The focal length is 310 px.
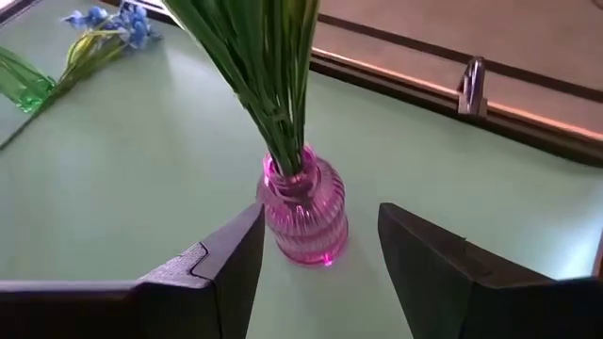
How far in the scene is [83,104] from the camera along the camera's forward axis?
1.351ft

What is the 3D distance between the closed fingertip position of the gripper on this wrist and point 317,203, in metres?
0.076

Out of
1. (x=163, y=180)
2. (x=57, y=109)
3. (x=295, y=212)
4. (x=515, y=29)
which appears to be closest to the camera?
(x=295, y=212)

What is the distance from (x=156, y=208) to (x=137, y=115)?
0.469ft

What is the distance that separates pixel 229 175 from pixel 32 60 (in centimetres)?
42.1

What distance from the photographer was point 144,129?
1.220 ft

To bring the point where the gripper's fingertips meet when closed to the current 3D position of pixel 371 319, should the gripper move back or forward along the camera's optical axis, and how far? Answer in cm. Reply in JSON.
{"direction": "forward", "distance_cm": 12.6}

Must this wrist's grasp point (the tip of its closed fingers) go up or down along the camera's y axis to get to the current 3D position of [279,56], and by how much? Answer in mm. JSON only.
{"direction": "up", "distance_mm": 57}

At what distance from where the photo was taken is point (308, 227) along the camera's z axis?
19.0 centimetres

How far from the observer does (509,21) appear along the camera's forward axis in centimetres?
153.3

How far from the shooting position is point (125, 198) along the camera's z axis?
1.072 ft

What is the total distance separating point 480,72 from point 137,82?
0.421 metres

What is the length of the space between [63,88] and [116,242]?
0.269m

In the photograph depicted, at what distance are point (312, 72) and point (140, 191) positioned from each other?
24.1 cm

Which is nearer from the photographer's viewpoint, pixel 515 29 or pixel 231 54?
pixel 231 54

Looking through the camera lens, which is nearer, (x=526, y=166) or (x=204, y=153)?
(x=526, y=166)

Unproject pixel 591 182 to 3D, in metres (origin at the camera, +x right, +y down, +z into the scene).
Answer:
(0.251, 0.014, 0.259)

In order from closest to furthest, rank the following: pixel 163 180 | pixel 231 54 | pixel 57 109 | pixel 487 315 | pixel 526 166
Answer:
pixel 487 315, pixel 231 54, pixel 526 166, pixel 163 180, pixel 57 109

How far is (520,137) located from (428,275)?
280 mm

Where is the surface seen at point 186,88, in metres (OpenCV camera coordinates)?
(-0.149, -0.101, 0.398)

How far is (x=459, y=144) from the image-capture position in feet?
0.975

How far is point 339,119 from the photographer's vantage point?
33.6cm

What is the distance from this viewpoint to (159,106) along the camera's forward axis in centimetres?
38.8

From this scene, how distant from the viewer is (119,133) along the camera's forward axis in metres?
0.375

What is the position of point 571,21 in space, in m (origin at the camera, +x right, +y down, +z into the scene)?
(1.322, -0.704, 1.467)

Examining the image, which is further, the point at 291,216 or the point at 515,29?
the point at 515,29

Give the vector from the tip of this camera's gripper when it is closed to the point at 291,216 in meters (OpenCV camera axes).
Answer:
(-0.016, 0.012, 0.079)
